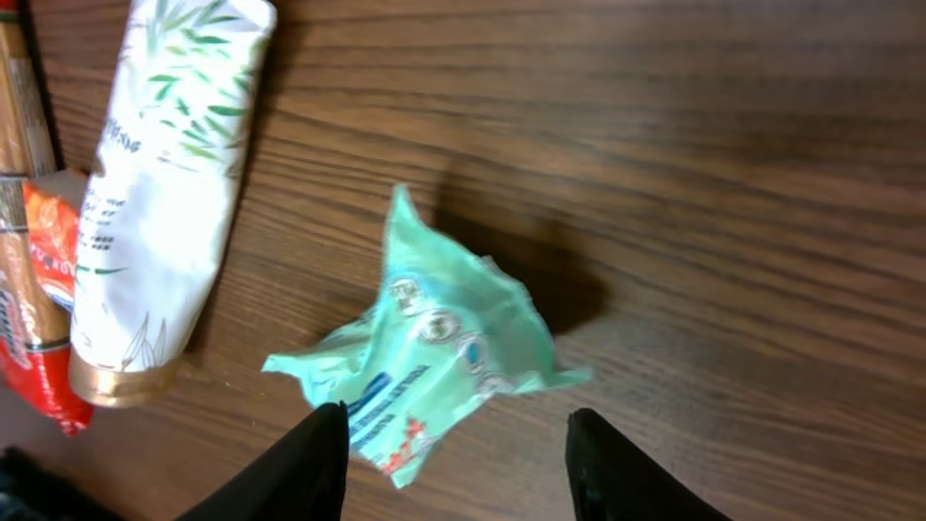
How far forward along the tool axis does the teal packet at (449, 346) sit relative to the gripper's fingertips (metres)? roughly 0.034 metres
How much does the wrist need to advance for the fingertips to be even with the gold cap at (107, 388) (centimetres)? roughly 10.6 centimetres
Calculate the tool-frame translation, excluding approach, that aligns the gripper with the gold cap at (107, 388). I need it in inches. left by 6.7 inches, then down by 3.2 inches
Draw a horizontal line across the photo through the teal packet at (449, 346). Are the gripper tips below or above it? below
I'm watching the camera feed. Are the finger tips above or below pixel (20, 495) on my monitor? above
